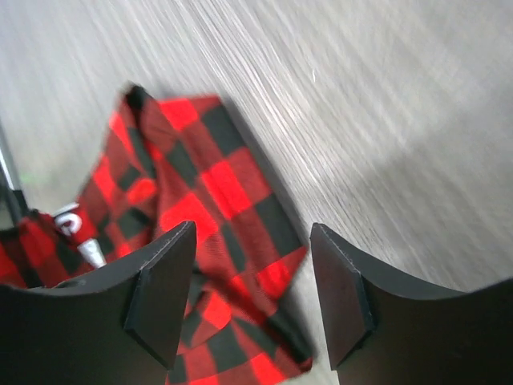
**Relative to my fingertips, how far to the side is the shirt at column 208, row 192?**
3.3 centimetres left.

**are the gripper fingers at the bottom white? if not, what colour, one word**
Black

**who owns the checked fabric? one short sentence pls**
Can't tell who owns it from the photo.

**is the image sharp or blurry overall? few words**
Rather soft and blurry

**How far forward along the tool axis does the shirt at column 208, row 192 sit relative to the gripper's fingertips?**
6.6 centimetres.

